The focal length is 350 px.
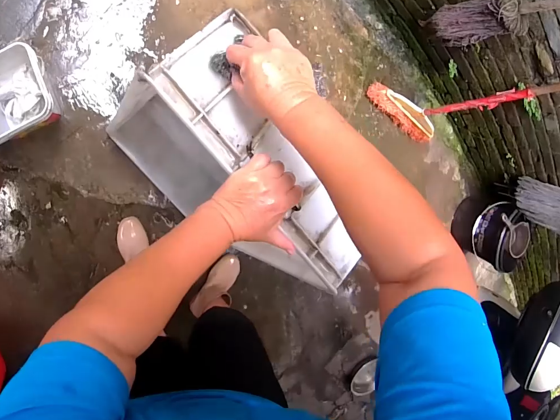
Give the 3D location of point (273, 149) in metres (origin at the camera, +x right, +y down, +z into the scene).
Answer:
(-0.009, -0.083, 0.485)

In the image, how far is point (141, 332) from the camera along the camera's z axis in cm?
31.2

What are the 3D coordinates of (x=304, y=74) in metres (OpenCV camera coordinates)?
(0.033, -0.152, 0.378)

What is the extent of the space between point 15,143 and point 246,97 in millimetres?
860

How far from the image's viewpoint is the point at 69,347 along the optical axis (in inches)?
9.52

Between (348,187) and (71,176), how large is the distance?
91.0cm

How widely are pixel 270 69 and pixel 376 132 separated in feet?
3.535

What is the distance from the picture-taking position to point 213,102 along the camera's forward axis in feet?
1.386

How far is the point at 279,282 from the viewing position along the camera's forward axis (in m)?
1.291

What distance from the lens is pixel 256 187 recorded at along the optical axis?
0.426 meters

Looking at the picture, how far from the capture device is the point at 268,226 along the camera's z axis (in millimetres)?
443

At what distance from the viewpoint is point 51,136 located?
2.843ft

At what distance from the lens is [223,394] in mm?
533

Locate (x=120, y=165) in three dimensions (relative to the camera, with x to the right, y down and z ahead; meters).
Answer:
(-0.486, -0.134, 0.987)

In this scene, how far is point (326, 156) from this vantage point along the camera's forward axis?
0.342 meters
